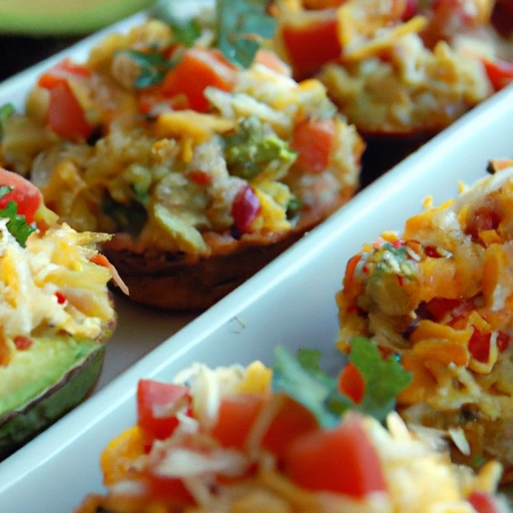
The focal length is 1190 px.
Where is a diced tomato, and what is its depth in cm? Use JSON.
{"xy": [337, 461], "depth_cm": 22.0}
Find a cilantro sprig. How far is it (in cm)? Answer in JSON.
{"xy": [326, 387], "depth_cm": 23.6}
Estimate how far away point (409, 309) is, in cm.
29.6
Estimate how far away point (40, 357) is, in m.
0.285
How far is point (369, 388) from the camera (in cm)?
24.8
